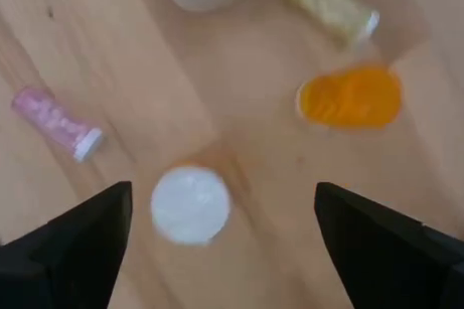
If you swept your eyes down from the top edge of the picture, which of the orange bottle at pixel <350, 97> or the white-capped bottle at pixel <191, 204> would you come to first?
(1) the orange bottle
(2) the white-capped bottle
(1)

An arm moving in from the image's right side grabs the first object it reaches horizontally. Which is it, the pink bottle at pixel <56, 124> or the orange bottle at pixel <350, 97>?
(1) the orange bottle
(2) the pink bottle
(1)

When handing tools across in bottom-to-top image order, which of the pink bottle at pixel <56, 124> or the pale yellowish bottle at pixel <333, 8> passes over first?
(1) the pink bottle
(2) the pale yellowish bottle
(1)

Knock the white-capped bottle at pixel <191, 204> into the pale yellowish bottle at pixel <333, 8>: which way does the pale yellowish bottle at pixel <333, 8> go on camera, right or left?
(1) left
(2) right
(2)

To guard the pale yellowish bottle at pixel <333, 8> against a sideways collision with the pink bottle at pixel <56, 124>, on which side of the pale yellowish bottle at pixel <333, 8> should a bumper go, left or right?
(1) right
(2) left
(2)

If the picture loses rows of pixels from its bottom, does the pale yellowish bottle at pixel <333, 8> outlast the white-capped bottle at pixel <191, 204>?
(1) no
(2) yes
(2)

